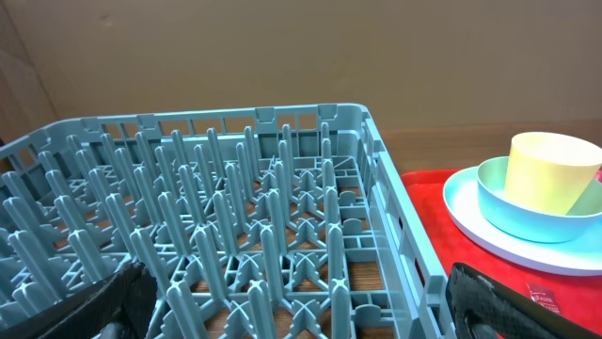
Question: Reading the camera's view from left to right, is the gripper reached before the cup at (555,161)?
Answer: Yes.

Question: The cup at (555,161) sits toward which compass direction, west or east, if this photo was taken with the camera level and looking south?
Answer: West.

